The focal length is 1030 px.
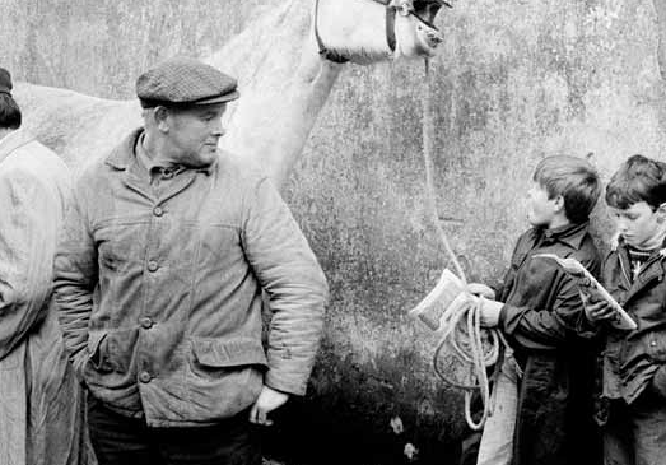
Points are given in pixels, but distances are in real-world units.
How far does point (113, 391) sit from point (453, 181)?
1948 millimetres

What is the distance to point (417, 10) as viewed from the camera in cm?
369

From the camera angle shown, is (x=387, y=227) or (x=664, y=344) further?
(x=387, y=227)

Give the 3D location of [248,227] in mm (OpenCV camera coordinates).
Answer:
(-235, -15, 2925)

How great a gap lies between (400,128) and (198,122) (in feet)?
6.30

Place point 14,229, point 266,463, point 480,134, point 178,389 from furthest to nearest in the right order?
point 266,463 > point 480,134 > point 14,229 > point 178,389

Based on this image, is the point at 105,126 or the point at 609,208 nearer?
the point at 609,208

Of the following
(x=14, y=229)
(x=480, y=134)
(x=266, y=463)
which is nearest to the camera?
(x=14, y=229)

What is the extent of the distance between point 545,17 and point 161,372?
6.89ft

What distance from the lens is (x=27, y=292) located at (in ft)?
11.7

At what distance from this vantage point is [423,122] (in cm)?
435

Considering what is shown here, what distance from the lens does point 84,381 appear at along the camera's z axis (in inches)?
121

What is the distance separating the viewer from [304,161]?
17.1 ft

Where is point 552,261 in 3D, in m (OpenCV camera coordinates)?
(0.76, 0.10, 3.52)

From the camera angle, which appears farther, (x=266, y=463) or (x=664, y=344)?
(x=266, y=463)

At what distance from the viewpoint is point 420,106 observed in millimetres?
4592

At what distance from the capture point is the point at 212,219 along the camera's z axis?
2.90 metres

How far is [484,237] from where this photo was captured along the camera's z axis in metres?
4.31

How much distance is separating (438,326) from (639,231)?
2.65ft

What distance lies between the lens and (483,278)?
14.2 ft

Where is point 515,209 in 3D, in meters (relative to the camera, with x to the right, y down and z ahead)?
(0.75, -0.09, 4.17)

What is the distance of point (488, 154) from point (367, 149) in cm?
78

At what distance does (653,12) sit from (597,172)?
621 millimetres
